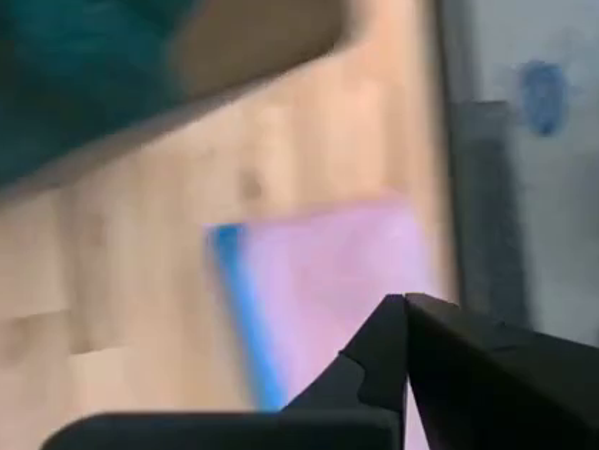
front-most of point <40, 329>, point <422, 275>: point <40, 329>
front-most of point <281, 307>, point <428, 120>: point <281, 307>
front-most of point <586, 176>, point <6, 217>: point <6, 217>
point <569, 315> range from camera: 183.1 centimetres
